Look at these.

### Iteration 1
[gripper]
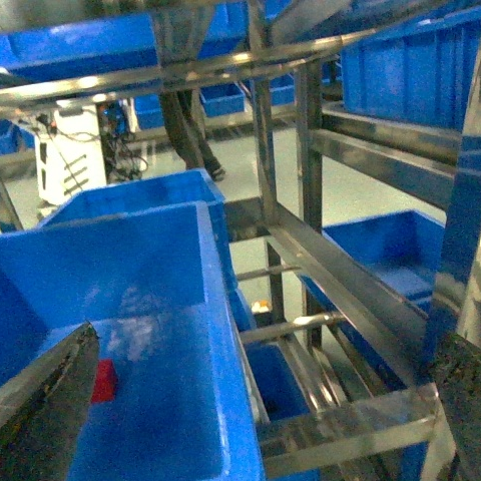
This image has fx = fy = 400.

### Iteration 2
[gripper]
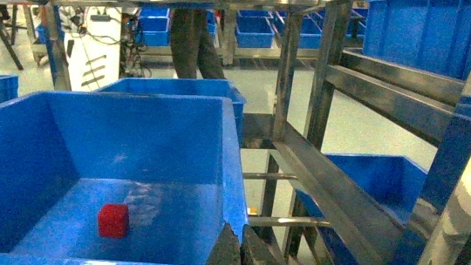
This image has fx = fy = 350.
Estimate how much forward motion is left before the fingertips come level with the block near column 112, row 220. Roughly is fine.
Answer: 30 cm
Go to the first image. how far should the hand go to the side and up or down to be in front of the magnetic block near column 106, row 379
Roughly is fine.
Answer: 16 cm left; 30 cm down
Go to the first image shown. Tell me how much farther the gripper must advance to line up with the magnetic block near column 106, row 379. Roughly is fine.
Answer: 25 cm
